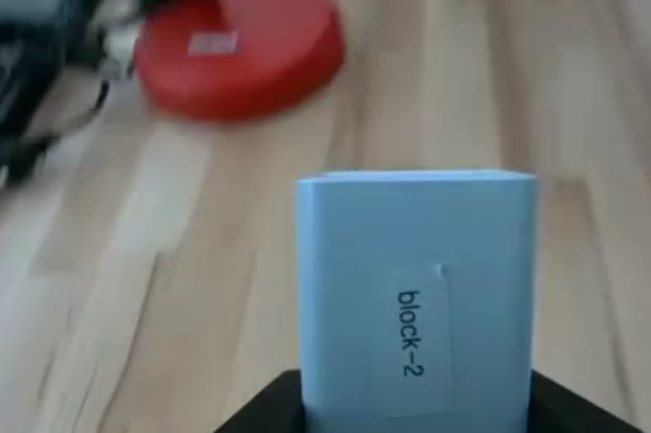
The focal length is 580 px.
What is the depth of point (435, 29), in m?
0.409
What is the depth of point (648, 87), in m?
0.350
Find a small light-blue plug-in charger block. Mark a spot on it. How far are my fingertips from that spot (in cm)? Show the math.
Where the fingertips would meet: pixel (416, 391), depth ≈ 11.0 cm
Small light-blue plug-in charger block: pixel (415, 240), depth ≈ 8.2 cm
Forward = object depth - fingertip depth = 8.2 - 11.0 = -2.8 cm
Right of the fingertips ≈ -0.3 cm
Down from the fingertips ≈ -2.6 cm
Distance = √(forward² + right² + down²) = √((-2.8)² + (-0.3)² + (-2.6)²) = 3.8 cm
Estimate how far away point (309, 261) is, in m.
0.084
